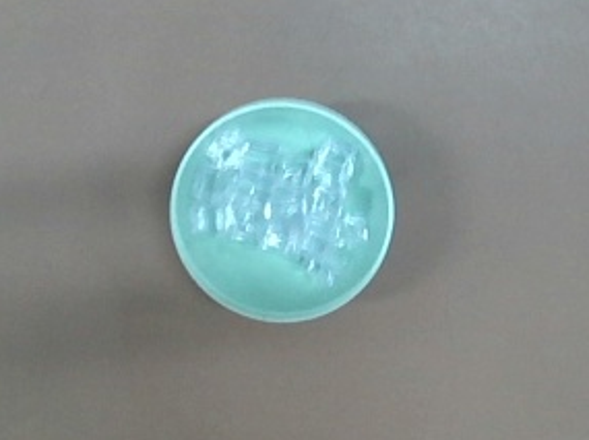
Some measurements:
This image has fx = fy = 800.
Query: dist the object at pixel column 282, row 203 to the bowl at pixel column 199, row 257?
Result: 6.2 cm.
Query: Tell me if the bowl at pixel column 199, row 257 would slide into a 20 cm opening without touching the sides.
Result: Yes.
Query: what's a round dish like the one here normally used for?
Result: it's normally used for holding or serving food or other small things.
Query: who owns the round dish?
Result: can't tell from the photo
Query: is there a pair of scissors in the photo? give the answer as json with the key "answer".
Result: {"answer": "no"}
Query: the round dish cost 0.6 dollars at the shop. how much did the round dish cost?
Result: the round dish cost 0.6 dollars.
